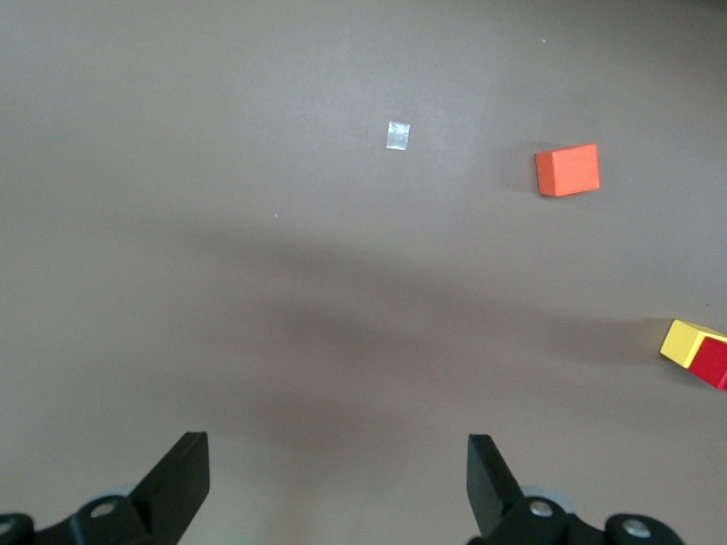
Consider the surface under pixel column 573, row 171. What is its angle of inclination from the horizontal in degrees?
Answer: 1°
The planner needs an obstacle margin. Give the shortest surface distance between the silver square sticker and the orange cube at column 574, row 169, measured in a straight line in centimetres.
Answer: 15 cm
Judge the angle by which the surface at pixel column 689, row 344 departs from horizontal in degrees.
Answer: 86°
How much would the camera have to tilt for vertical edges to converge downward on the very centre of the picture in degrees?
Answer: 12°
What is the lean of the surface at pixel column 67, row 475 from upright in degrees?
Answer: 90°
